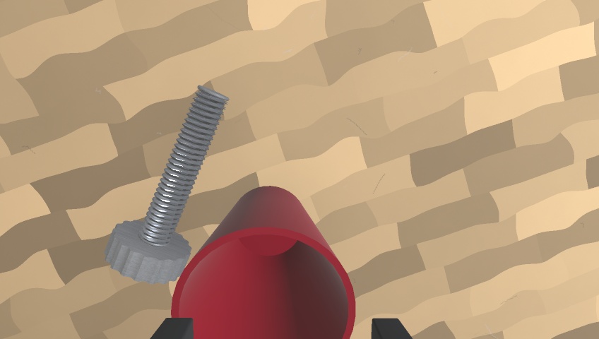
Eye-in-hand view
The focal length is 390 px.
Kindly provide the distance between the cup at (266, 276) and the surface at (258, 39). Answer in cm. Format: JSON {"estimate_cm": 14.9}
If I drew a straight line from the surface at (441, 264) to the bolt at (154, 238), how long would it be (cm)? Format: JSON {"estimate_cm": 19.8}
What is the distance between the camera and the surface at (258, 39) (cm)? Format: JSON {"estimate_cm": 24.2}
